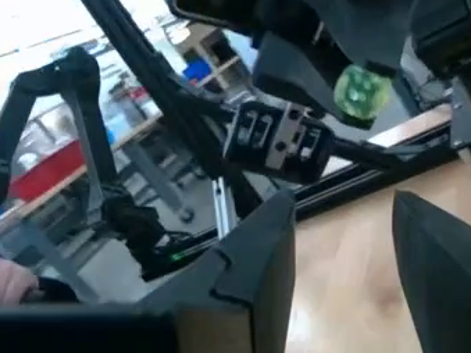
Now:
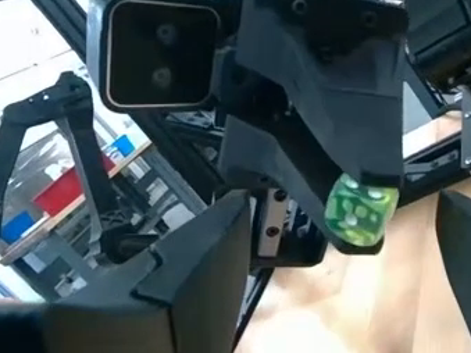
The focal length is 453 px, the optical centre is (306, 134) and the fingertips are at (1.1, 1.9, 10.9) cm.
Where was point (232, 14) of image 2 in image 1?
out of view
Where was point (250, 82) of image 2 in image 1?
[289, 13]
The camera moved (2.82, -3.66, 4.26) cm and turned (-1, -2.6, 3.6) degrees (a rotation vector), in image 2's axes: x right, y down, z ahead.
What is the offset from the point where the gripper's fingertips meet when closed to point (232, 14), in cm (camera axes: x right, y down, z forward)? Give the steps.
Same point in image 1: out of view, so can't triangulate
Depth ≈ 17.5 cm
Right of the camera = (x - centre x) * depth / focal length = (232 - 306) * 17.5 / 453 = -2.9 cm
Down from the camera = (y - centre y) * depth / focal length = (14 - 134) * 17.5 / 453 = -4.6 cm
Offset = (right, down, depth) - fingertips = (-2.9, -4.6, 17.5) - (1.1, 1.9, 10.9) = (-4.0, -6.5, 6.6) cm
Would the fingertips close on that exact spot? no
